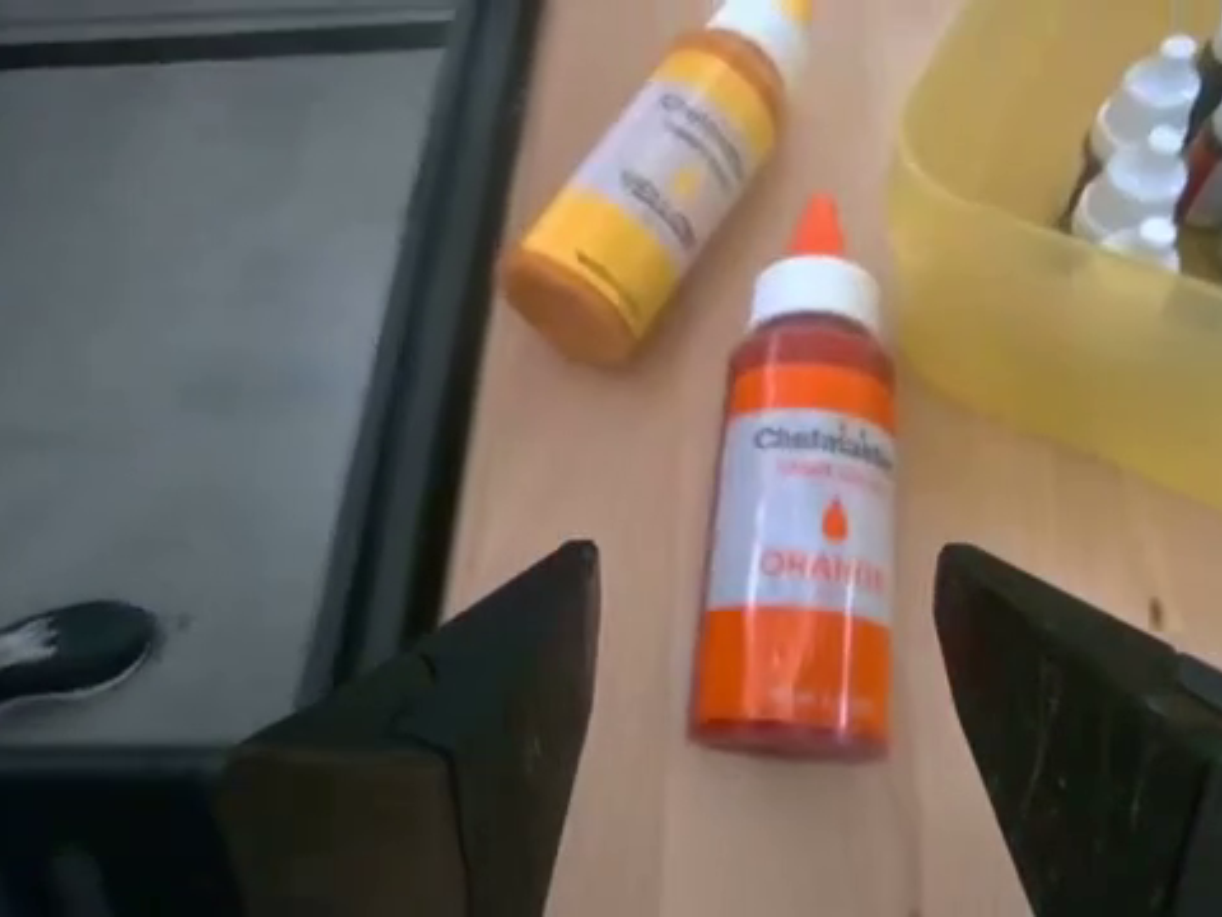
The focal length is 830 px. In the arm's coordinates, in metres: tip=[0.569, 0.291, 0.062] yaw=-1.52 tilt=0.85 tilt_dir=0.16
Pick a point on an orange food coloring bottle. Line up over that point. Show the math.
Orange food coloring bottle: at (815, 520)
Going straight down, the gripper lands at: (783, 640)
Gap right in the picture ≈ 0.006 m
Gap up in the picture ≈ 0.021 m
Picture right, in the arm's axes = (cos(yaw), sin(yaw)) = (cos(-1.52), sin(-1.52)) = (0.051, -0.999)
Picture up, in the arm's axes = (-sin(yaw), cos(yaw)) = (0.999, 0.051)
Move = gap right × picture right + gap up × picture up = 0.006 × (0.051, -0.999) + 0.021 × (0.999, 0.051) = (0.021, -0.005) m
New position = tip + move = (0.569, 0.291) + (0.021, -0.005) = (0.590, 0.286) m
Length of the move = √(0.021² + (-0.005)²) = 0.022 m
Already lined up (within 0.02 m)? 0.022 ≥ 0.02, so no
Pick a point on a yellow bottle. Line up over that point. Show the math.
Yellow bottle: at (647, 177)
Going straight down, the gripper lands at: (783, 640)
Gap right in the picture ≈ -0.025 m
Gap up in the picture ≈ 0.104 m
Picture right, in the arm's axes = (cos(yaw), sin(yaw)) = (cos(-1.52), sin(-1.52)) = (0.051, -0.999)
Picture up, in the arm's axes = (-sin(yaw), cos(yaw)) = (0.999, 0.051)
Move = gap right × picture right + gap up × picture up = -0.025 × (0.051, -0.999) + 0.104 × (0.999, 0.051) = (0.103, 0.030) m
New position = tip + move = (0.569, 0.291) + (0.103, 0.030) = (0.672, 0.321) m
Length of the move = √(0.103² + 0.030²) = 0.107 m
Already lined up (within 0.02 m)? 0.107 ≥ 0.02, so no
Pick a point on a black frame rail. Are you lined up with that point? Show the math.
Black frame rail: at (459, 230)
Going straight down, the gripper lands at: (783, 640)
Gap right in the picture ≈ -0.081 m
Gap up in the picture ≈ 0.120 m
Picture right, in the arm's axes = (cos(yaw), sin(yaw)) = (cos(-1.52), sin(-1.52)) = (0.051, -0.999)
Picture up, in the arm's axes = (-sin(yaw), cos(yaw)) = (0.999, 0.051)
Move = gap right × picture right + gap up × picture up = -0.081 × (0.051, -0.999) + 0.120 × (0.999, 0.051) = (0.116, 0.087) m
New position = tip + move = (0.569, 0.291) + (0.116, 0.087) = (0.685, 0.378) m
Length of the move = √(0.116² + 0.087²) = 0.145 m
Lined up (within 0.02 m)? 0.145 ≥ 0.02, so no
